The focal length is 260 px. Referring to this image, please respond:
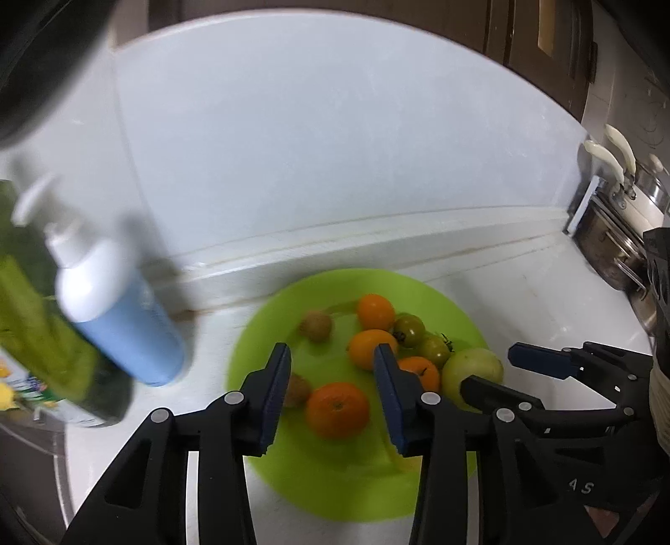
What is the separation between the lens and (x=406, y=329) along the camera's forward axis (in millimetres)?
203

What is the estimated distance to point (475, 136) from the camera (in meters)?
0.203

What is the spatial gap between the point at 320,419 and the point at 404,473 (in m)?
0.076

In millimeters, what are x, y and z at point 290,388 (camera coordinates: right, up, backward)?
(-28, -71, -166)

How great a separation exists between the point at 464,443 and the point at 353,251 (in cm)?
21.2

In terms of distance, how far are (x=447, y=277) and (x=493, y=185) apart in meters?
0.137

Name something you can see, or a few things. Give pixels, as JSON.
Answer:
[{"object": "orange", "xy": [371, 348]}]

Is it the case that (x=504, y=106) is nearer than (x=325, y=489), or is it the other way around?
(x=325, y=489)

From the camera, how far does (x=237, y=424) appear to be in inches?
2.72

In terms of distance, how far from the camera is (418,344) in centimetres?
20.3

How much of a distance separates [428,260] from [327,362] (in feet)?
0.596

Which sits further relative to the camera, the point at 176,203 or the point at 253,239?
the point at 253,239

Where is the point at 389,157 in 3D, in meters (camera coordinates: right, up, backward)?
(0.050, 0.111, -0.201)

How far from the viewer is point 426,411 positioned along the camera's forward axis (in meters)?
0.072

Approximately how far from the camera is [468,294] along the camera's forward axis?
10.61 inches

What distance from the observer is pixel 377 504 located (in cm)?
12.1

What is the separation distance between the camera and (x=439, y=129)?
190mm

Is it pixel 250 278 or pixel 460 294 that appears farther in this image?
pixel 460 294
